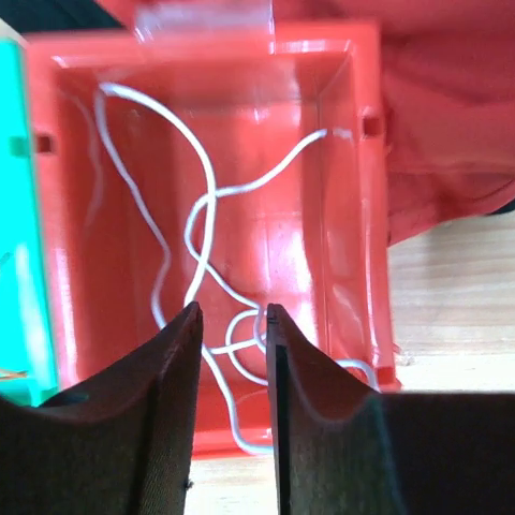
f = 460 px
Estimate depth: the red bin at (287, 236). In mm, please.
roughly 235 millimeters

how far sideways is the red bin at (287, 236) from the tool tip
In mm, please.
right by 22 millimeters

